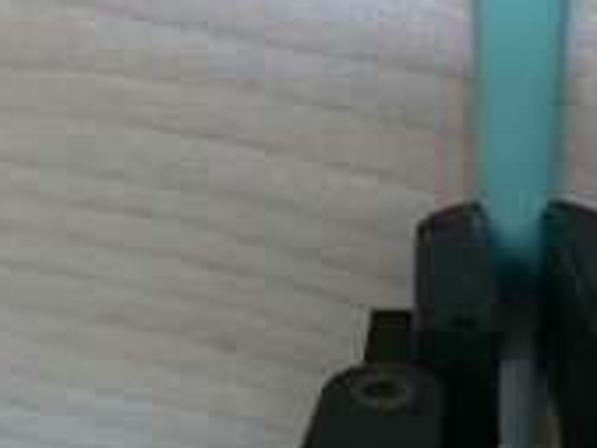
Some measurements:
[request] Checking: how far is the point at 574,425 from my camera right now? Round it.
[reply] 8 cm
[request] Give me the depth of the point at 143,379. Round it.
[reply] 12 cm
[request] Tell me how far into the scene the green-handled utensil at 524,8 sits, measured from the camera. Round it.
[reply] 8 cm
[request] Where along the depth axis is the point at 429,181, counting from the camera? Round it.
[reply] 11 cm
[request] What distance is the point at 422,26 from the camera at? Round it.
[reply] 11 cm
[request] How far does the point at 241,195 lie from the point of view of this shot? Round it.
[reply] 12 cm
